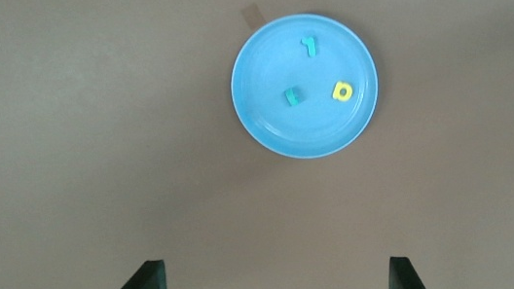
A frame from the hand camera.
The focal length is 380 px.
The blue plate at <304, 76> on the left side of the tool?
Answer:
no
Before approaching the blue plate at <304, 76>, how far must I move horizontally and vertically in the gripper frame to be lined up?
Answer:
right: 1.0 cm, up: 9.7 cm
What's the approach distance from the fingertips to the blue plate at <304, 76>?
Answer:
36.9 cm
